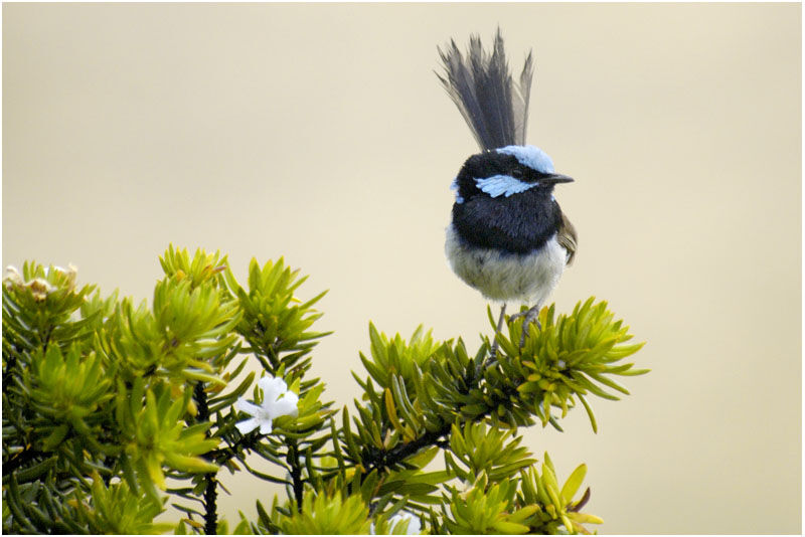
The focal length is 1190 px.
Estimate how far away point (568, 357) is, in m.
0.28
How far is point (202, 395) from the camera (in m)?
0.28
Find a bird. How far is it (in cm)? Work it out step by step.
Location: (503, 187)
Opposite edges: (479, 36), (521, 347)
Span in pixels = √((521 − 479)² + (347 − 36)²) = 314 px
True span ≈ 10.8 cm
Depth = focal length × true span / span in pixels = 1190 × 10.8 / 314 = 40.9 cm
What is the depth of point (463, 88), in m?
0.41
